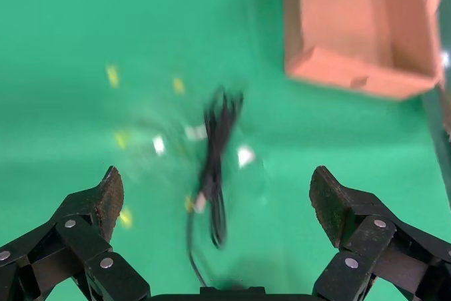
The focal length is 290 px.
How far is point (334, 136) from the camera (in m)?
0.344
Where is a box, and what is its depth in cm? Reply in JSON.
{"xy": [365, 39], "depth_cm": 39.2}
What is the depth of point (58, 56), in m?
0.283
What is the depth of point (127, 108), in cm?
28.9
